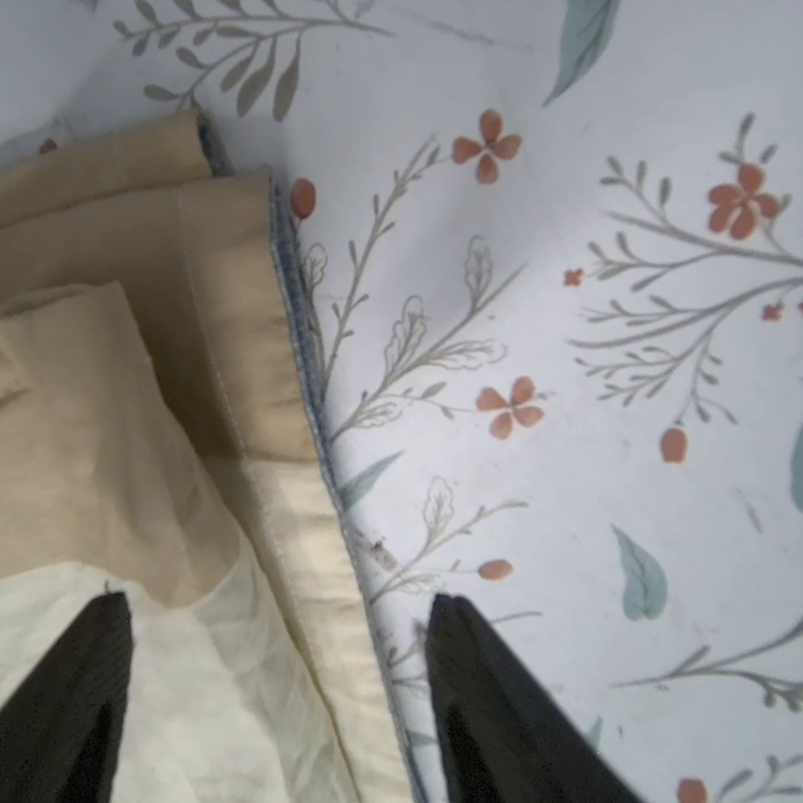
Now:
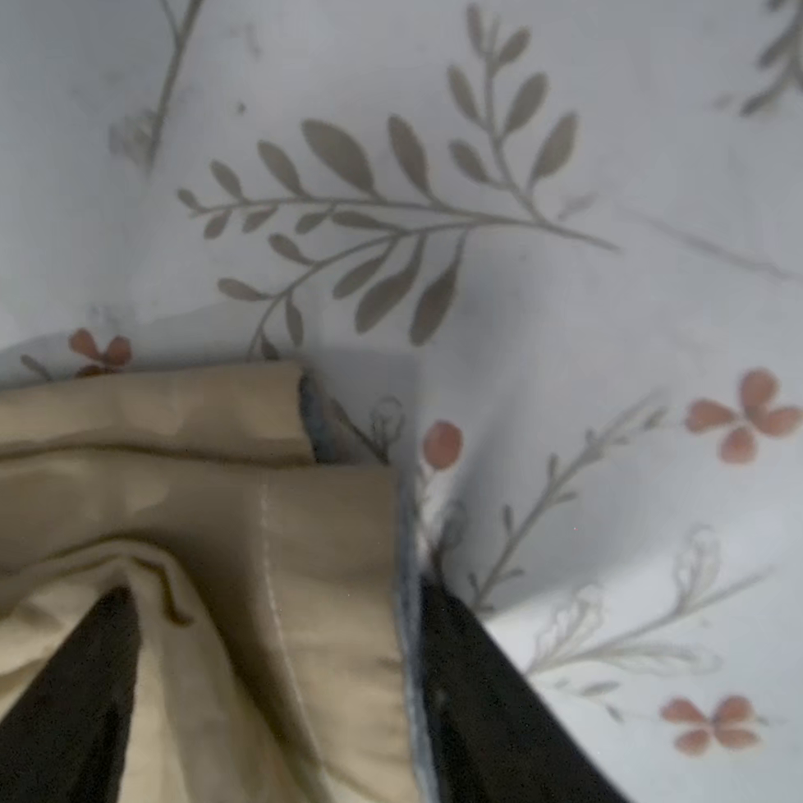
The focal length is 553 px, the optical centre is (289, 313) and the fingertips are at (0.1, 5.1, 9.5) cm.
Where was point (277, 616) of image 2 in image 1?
[197, 301]
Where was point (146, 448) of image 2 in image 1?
[94, 196]
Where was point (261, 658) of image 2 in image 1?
[187, 358]
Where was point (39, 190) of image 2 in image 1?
[18, 32]
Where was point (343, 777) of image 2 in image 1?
[260, 454]
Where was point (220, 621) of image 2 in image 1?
[146, 331]
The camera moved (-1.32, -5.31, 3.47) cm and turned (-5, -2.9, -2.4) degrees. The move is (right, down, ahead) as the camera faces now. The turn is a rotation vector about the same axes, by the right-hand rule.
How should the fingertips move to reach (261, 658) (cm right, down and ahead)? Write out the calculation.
Match in image 1: (187, 358)
Lens distortion: small
With the camera's turn undone = (187, 358) rotated by (5, 2.9, 2.4) degrees = (215, 306)
Shift in y = 306 - 658 = -352 px
Pixels from centre = 306 - 313 = -7 px
Depth = (focal length · move down - pixels from centre · move ahead) / shift = (553 · (-5.31) - (-7) · 3.47) / (-352) = (-2936.43 - (-24.29)) / (-352) = -2912.14 / (-352) = 8.3 cm
Right of the camera ≈ -0.4 cm
Down from the camera ≈ 4.8 cm
Offset = (right, down, depth) - fingertips = (-0.4, 4.8, 8.3) - (0.1, 5.1, 9.5) = (-0.5, -0.3, -1.2) cm
Between the fingers? yes
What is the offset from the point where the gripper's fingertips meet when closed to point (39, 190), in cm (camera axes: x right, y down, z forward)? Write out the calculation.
Match in image 1: (18, 32)
Lens distortion: small, but non-square pixels can throw off triangulation
Estimated depth ≈ 8.4 cm
Right of the camera ≈ -3.8 cm
Down from the camera ≈ -1.7 cm
Offset = (right, down, depth) - fingertips = (-3.8, -1.7, 8.4) - (0.1, 5.1, 9.5) = (-3.9, -6.8, -1.1) cm
Between the fingers? no
